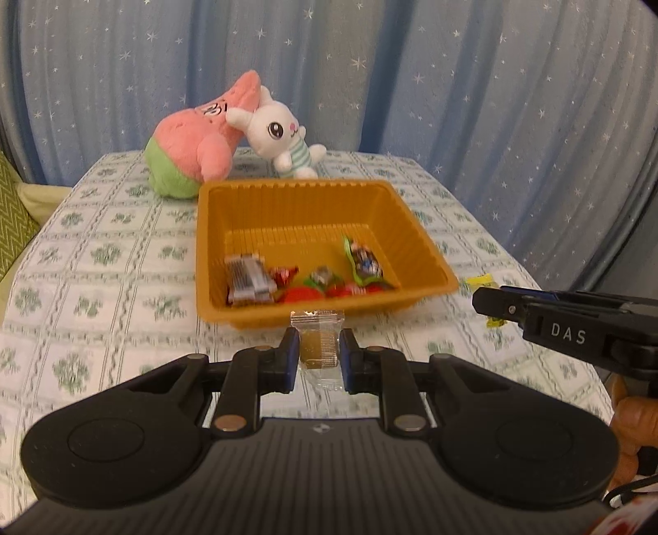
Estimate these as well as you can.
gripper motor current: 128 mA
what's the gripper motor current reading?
128 mA
How far away does the pink star toy near 198,144 sit from the point where this was shot?
0.399m
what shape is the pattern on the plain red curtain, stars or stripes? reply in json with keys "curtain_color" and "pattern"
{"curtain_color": "blue, not plain red", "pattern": "stars"}
Nearer to camera: the flowered tablecloth near 103,255, or the point at 102,45?
the flowered tablecloth near 103,255
From where the camera is, is the white bunny toy near 284,138 the more distant one compared to the orange tray near 428,264? True or false?
true
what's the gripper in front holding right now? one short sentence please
it's holding a small clear-wrapped packet with something yellowish-brown inside.
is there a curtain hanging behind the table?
yes, there is
